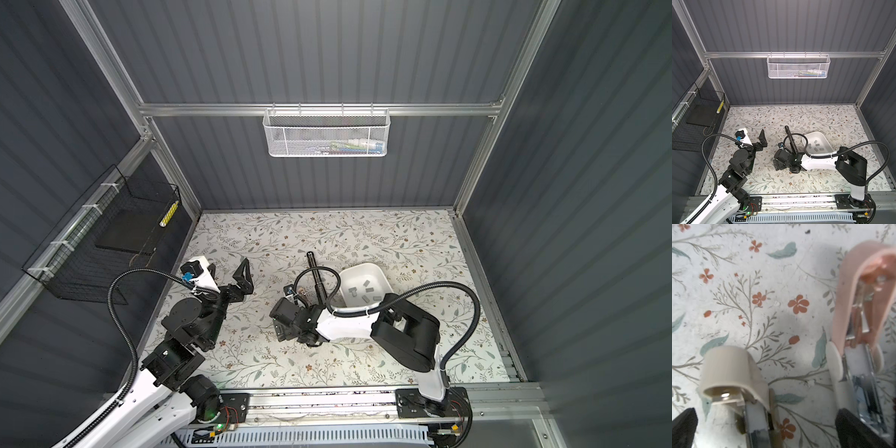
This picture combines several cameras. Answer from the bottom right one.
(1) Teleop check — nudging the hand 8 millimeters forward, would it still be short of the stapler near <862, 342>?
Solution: Yes.
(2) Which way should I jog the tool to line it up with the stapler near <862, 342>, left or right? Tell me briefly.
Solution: Right, no doubt.
